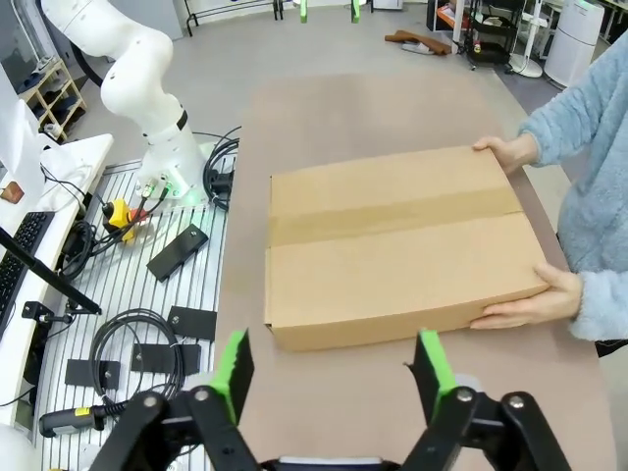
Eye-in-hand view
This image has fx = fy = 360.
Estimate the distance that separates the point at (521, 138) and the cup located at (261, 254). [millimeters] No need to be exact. I don't see any cup in this image.
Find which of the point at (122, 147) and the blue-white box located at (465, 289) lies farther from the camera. I don't see a blue-white box.
